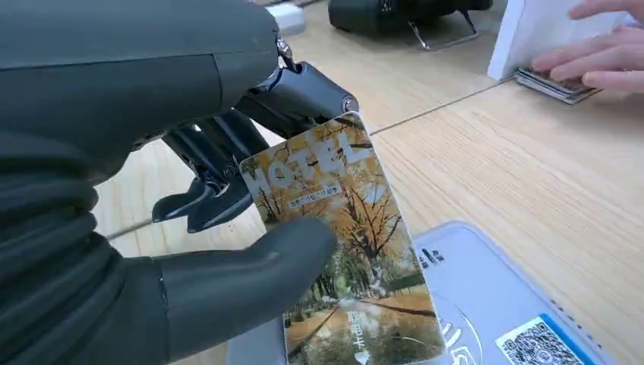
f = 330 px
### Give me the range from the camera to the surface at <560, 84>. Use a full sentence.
From where the picture was taken, the surface at <560, 84> is about 29.6 centimetres away.

